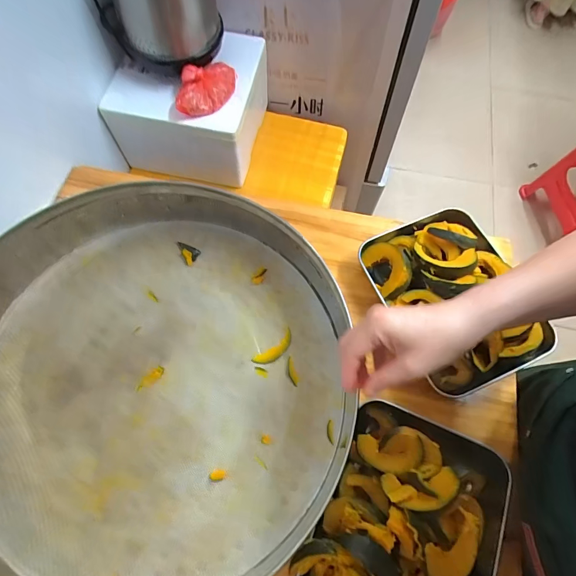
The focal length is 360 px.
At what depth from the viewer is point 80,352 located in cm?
50.6

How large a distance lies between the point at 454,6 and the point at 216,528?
1987 mm

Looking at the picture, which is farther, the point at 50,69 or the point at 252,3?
the point at 252,3

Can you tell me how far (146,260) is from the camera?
0.566 m

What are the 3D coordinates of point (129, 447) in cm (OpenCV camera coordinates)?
(-20.3, 20.3, 46.6)

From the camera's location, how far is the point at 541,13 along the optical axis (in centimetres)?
171.4

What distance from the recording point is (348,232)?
61.6 centimetres

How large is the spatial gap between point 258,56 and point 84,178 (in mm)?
457

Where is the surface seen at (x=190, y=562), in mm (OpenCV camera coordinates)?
(-112, 317, 421)

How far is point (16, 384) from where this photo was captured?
498mm

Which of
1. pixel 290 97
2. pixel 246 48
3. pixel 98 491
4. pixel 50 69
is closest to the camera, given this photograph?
pixel 98 491

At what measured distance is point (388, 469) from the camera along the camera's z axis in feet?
1.437

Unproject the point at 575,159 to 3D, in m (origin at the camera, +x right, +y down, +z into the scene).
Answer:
(1.042, -0.464, 1.321)

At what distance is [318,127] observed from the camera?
0.897 metres

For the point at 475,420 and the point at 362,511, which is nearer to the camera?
the point at 362,511

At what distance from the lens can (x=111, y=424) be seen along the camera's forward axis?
473 mm

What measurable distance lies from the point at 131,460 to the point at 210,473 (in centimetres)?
10.2

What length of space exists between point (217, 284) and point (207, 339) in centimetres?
8.5

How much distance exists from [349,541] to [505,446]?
257 mm

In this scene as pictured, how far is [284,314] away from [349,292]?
112 millimetres

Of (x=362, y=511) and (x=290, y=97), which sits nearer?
(x=362, y=511)

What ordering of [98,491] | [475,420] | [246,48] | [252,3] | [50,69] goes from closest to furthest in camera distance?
[98,491], [475,420], [50,69], [252,3], [246,48]

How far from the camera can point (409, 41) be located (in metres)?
0.707
